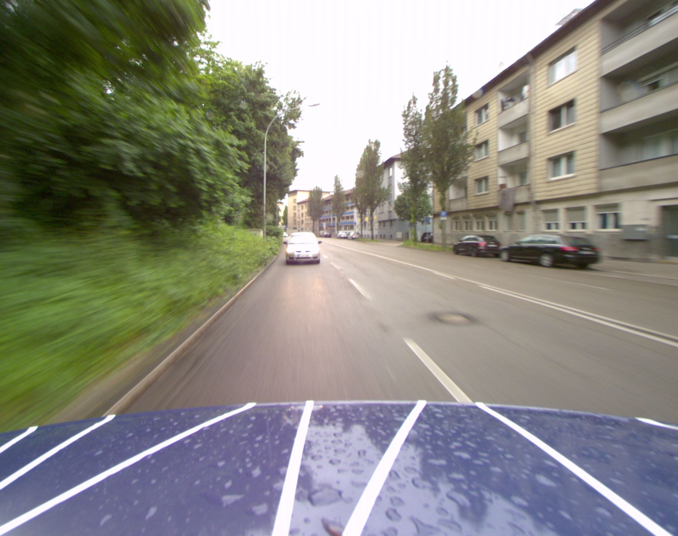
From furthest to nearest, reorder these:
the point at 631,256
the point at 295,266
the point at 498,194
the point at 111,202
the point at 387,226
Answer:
the point at 387,226 → the point at 498,194 → the point at 631,256 → the point at 295,266 → the point at 111,202

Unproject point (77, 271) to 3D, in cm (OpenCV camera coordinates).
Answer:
(-385, 5, 456)

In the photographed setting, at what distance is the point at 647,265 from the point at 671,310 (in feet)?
33.6

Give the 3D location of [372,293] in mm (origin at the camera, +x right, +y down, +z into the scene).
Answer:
(893, 690, 9713)

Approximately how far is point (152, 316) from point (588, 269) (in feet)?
53.1

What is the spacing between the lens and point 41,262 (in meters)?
4.39

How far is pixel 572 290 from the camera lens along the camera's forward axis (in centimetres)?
1097

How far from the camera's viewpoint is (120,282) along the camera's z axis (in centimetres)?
489

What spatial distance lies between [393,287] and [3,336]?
9095 millimetres

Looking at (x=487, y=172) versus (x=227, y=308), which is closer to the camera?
(x=227, y=308)

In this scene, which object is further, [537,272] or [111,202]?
[537,272]

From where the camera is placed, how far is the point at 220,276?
314 inches

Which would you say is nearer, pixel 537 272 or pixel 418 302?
pixel 418 302

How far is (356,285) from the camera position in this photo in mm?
10954

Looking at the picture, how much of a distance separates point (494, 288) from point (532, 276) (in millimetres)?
4918

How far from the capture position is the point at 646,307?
28.0 ft

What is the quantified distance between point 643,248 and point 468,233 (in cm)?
1567

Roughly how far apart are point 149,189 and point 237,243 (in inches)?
202

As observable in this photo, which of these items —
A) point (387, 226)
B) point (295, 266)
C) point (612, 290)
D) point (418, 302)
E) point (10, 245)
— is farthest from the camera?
point (387, 226)

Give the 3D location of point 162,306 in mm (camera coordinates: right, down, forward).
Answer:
(-2836, 610, 5136)

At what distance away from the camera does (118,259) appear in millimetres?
5241

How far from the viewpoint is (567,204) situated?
66.9ft

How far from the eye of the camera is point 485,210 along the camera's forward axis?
27.9m
